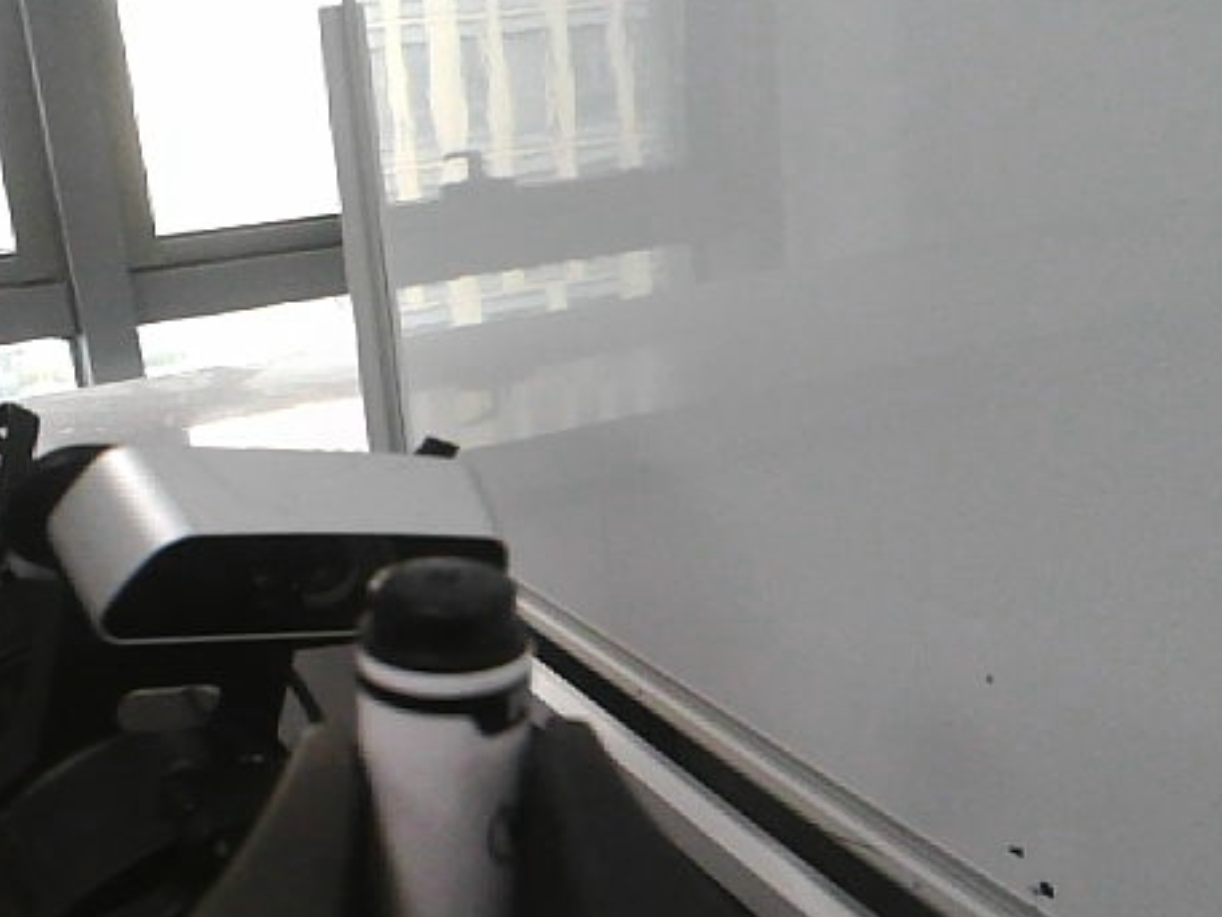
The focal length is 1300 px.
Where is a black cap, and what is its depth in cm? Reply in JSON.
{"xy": [442, 613], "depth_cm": 10.7}
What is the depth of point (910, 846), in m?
0.39
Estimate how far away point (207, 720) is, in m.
0.23
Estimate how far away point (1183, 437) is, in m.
0.28
